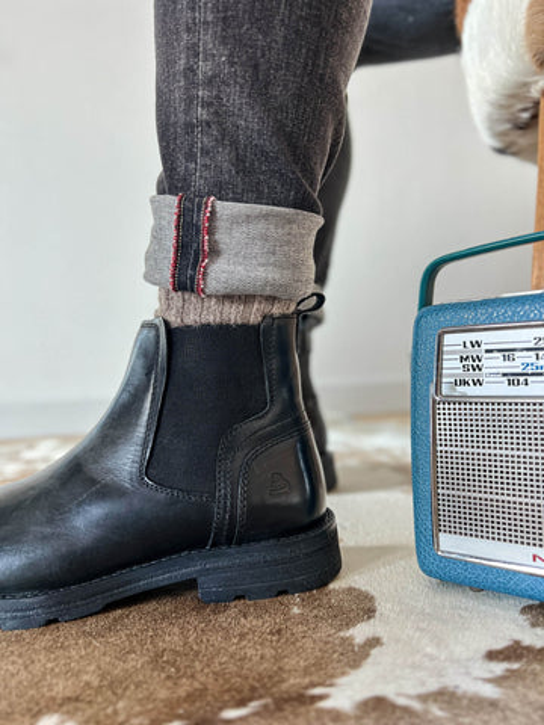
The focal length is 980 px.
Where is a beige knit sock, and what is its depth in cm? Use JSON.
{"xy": [218, 308], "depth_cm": 90.7}
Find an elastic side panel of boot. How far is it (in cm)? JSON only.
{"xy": [204, 401], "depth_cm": 90.9}
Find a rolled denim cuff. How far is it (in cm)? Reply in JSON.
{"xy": [230, 248], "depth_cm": 88.4}
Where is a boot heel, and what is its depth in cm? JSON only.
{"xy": [274, 565], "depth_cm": 91.5}
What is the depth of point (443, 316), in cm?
91.6
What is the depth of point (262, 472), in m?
0.91
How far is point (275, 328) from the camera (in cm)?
92.5
